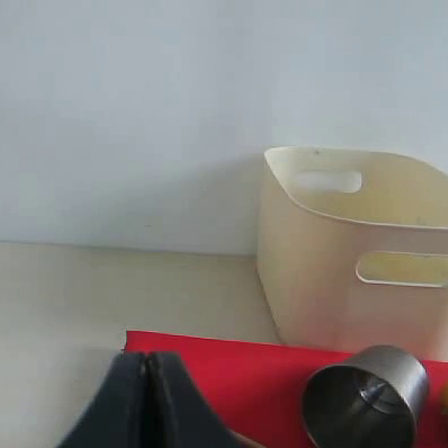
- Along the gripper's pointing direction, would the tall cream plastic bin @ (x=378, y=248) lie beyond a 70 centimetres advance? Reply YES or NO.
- NO.
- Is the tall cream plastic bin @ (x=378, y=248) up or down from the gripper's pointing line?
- Down.
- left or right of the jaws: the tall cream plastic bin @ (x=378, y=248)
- Right.
